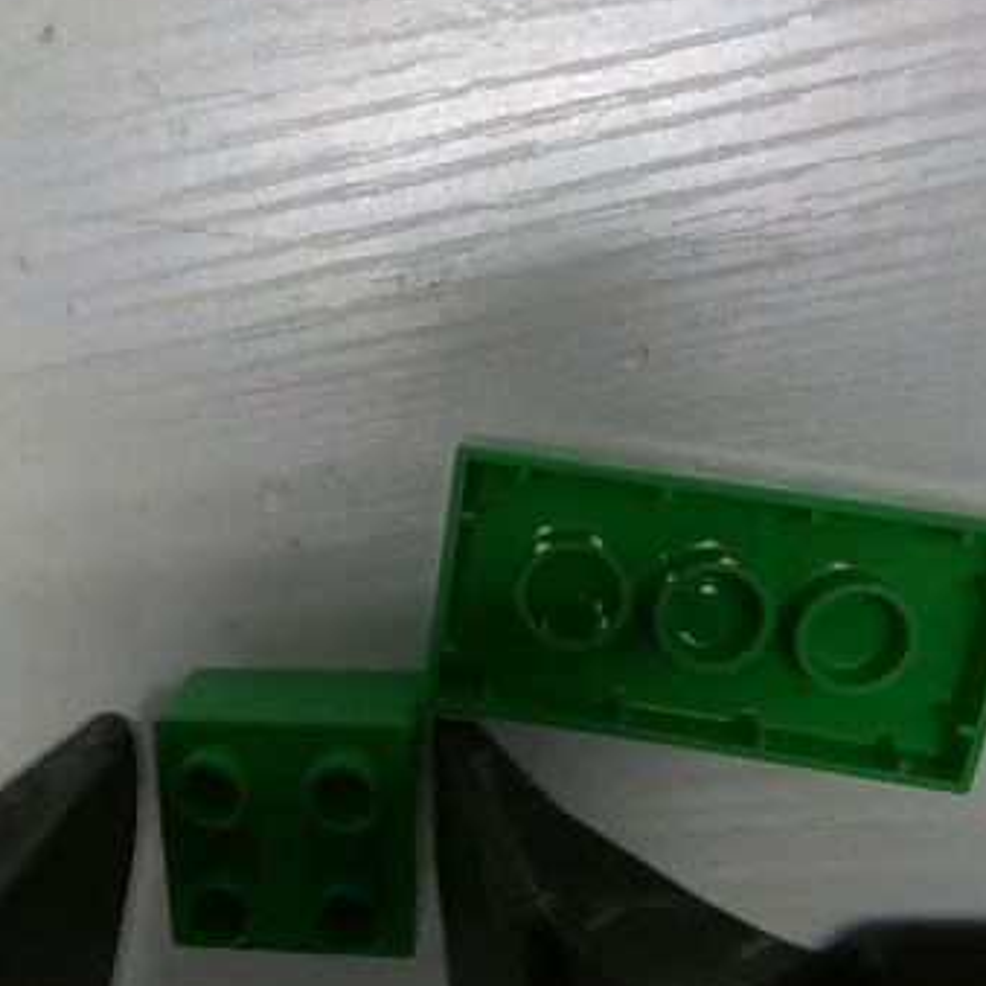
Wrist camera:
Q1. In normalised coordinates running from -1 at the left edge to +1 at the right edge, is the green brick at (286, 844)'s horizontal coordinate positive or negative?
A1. Negative.

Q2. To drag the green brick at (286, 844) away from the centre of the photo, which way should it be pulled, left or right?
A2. Left.

